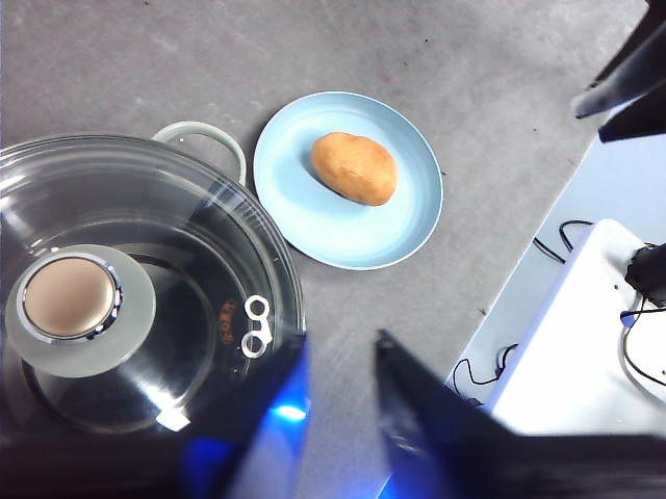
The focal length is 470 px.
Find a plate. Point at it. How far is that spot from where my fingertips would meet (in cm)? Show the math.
Where the fingertips would meet: at (340, 345), depth ≈ 13.3 cm
Plate: at (343, 233), depth ≈ 48.1 cm
Ahead = object depth − fingertip depth = 48.1 − 13.3 = 34.8 cm
Right of the fingertips ≈ 0.3 cm
Down from the fingertips ≈ -4.4 cm
Distance = √(ahead² + right² + down²) = √(34.8² + 0.3² + (-4.4)²) = 35.1 cm
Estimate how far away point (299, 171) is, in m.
0.49
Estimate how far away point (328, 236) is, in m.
0.47
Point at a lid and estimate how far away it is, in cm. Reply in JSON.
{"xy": [121, 324], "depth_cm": 23.8}
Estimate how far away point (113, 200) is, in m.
0.32
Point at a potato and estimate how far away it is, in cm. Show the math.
Location: (355, 165)
Edges: (312, 145), (395, 187)
Size in pixels = √((395 − 312)² + (187 − 145)²) = 93 px
True size ≈ 9.1 cm
Distance = focal length × true size ÷ size in pixels = 470 × 9.1 ÷ 93 = 46.0 cm
